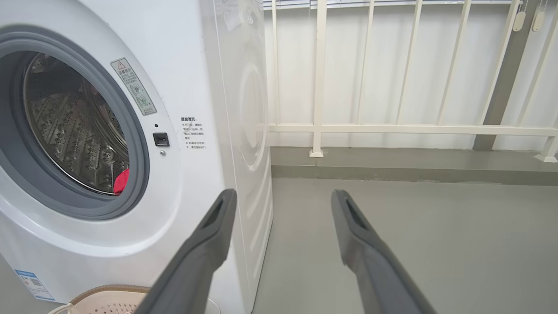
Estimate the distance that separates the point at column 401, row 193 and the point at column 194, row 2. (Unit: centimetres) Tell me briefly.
Roughly 103.6 cm in a straight line.
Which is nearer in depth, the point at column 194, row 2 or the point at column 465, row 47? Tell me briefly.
It looks like the point at column 194, row 2 is nearer.
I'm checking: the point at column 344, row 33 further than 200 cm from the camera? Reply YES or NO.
NO
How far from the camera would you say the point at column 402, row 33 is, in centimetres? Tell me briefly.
The camera is 103.5 cm from the point at column 402, row 33.
